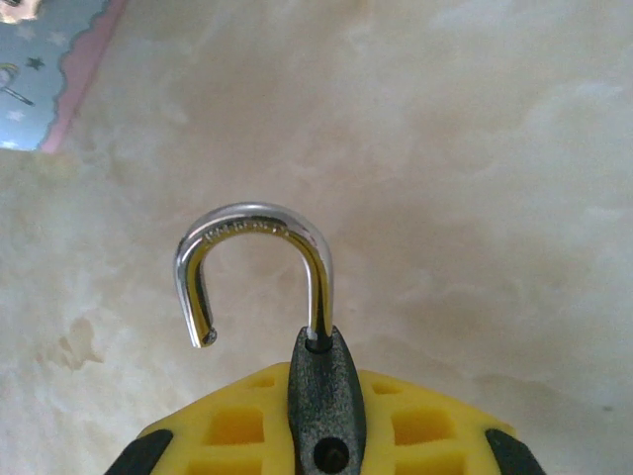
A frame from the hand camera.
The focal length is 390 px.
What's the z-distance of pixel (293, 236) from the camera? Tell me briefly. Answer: Roughly 0.072 m from the viewpoint.
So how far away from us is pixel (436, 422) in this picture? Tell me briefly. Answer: About 0.070 m.
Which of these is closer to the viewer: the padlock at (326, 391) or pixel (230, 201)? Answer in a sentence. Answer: The padlock at (326, 391) is in front.
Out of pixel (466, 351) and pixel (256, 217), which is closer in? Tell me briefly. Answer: pixel (256, 217)
